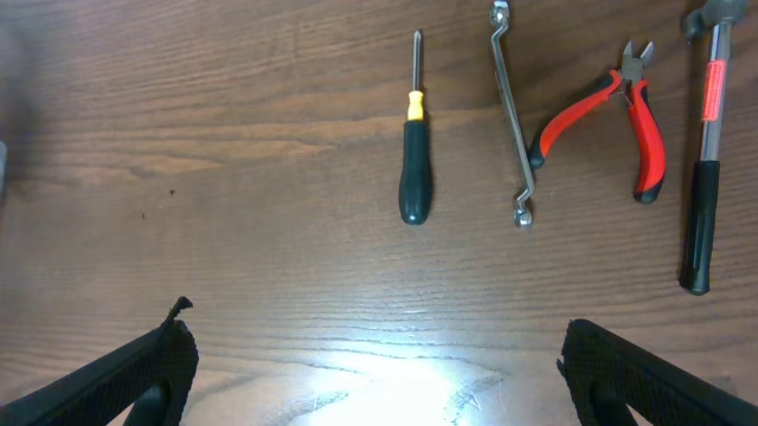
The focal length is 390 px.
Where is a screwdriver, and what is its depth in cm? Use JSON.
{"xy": [417, 166], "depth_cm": 27.8}
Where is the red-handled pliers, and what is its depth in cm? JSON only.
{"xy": [617, 82], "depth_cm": 25.1}
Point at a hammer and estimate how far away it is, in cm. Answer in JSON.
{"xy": [723, 19], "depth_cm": 22.1}
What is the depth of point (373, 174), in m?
0.301
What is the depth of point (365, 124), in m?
0.305
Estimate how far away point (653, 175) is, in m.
0.242
